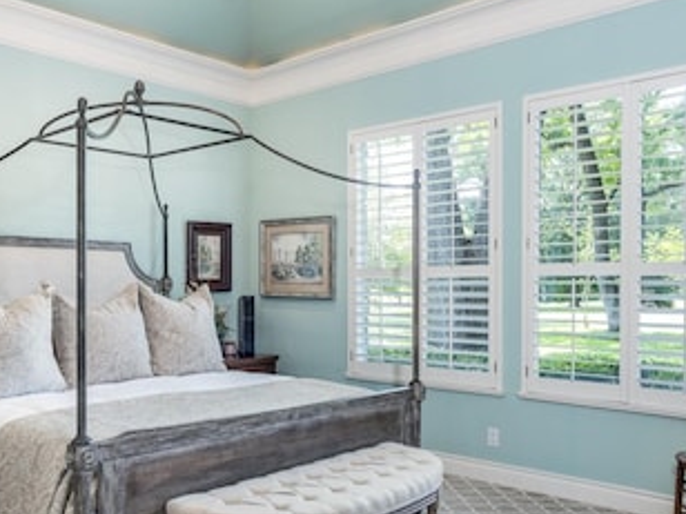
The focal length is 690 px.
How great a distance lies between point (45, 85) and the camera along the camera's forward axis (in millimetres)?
4580

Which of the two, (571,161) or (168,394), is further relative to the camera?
(571,161)

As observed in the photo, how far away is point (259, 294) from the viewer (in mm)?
5955

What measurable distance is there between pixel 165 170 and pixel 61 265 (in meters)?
1.28

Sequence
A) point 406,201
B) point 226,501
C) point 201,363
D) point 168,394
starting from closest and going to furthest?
point 226,501
point 168,394
point 201,363
point 406,201

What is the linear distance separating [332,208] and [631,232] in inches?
85.6

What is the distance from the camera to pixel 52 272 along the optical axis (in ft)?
14.6

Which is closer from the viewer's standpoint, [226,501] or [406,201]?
[226,501]

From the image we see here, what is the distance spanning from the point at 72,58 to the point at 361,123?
215 centimetres

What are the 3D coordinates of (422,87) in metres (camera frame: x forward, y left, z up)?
(5.07, -0.52, 1.17)

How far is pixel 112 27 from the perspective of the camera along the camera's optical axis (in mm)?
4921

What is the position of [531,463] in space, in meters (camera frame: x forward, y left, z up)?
(4.49, -1.15, -1.31)

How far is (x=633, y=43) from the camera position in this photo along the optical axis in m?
4.26

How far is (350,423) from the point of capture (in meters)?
3.46

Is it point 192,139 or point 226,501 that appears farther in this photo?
point 192,139

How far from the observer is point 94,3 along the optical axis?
4.63 meters

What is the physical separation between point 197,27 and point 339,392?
3.16 meters

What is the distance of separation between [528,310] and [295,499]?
2414 mm

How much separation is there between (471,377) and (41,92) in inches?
136

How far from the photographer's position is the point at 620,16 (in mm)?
4321

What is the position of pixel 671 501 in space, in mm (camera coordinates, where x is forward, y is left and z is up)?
(3995, -1761, -1349)

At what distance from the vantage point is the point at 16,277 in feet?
13.9

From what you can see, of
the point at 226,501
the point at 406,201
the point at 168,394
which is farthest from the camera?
the point at 406,201
